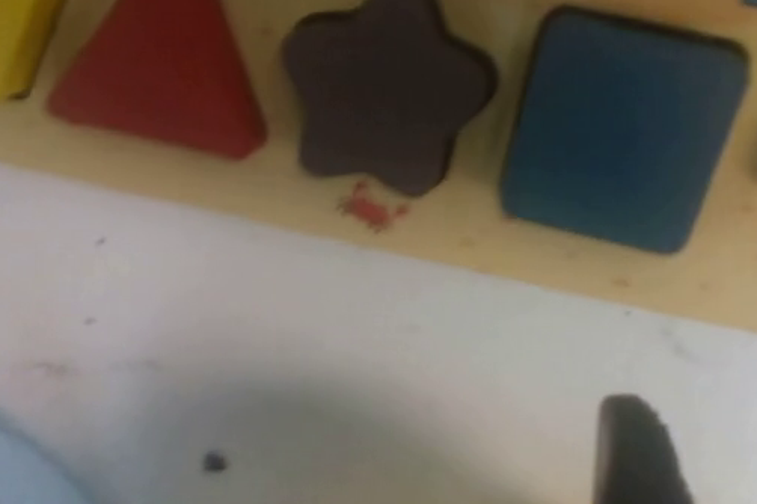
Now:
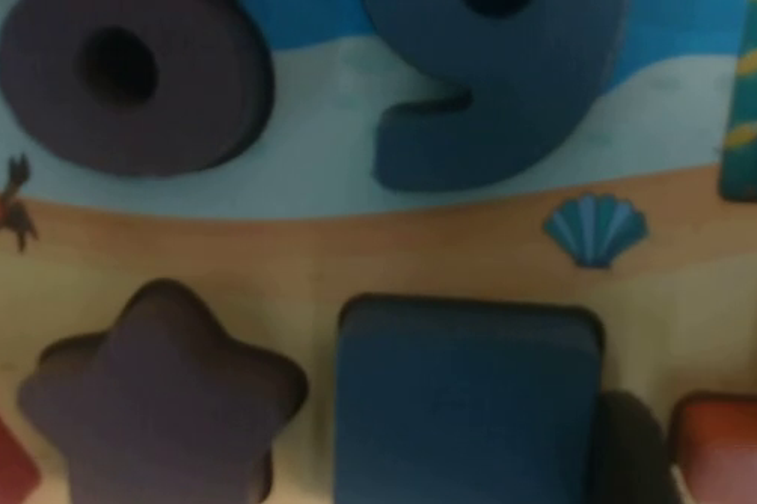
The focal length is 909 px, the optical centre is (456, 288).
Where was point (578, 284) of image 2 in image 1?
[739, 20]
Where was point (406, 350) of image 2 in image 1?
[599, 47]
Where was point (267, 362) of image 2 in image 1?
[477, 53]
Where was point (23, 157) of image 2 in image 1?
out of view
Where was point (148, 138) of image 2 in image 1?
out of view
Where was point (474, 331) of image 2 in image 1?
[655, 39]
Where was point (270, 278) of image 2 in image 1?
out of view
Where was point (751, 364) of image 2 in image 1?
out of view
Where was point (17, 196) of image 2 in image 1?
out of view
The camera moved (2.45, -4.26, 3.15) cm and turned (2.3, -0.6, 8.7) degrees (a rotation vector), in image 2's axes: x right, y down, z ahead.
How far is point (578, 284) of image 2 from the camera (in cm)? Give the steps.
In image 1: (739, 20)
Lens distortion: small
Corrected for the turn = (739, 20) rotated by (-2.3, 0.6, -8.7) degrees = (705, 18)
Disparity in y = 18 − 284 = -266 px
Pixels from centre = 18 − 288 = -270 px
Depth = (focal length × move down − pixels from centre × move ahead) ÷ disparity = (909 × (-4.26) − (-270) × 3.15) ÷ (-266) = (-3872.34 − (-850.5)) ÷ (-266) = -3021.84 ÷ (-266) = 11.4 cm
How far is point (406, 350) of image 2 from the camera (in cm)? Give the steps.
In image 1: (599, 47)
Lens distortion: small
Corrected for the turn = (599, 47) rotated by (-2.3, 0.6, -8.7) degrees = (572, 66)
Disparity in y = 66 − 350 = -284 px
Pixels from centre = 66 − 288 = -222 px
Depth = (focal length × move down − pixels from centre × move ahead) ÷ disparity = (909 × (-4.26) − (-222) × 3.15) ÷ (-284) = (-3872.34 − (-699.3)) ÷ (-284) = -3173.04 ÷ (-284) = 11.2 cm
